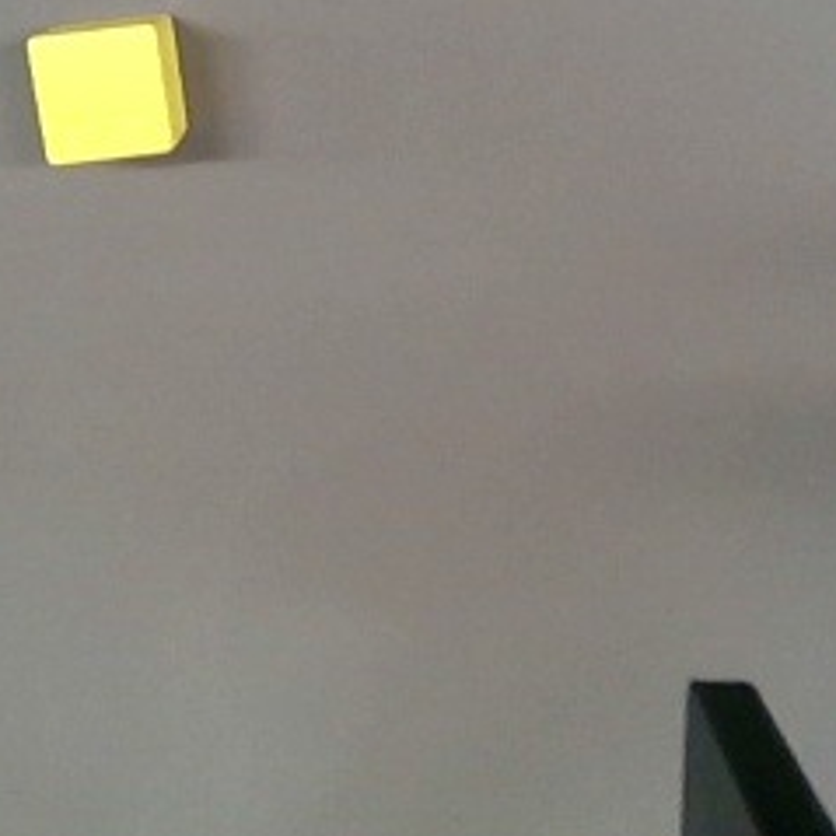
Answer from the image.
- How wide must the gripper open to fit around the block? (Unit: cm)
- 6 centimetres
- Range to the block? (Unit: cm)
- 52 centimetres
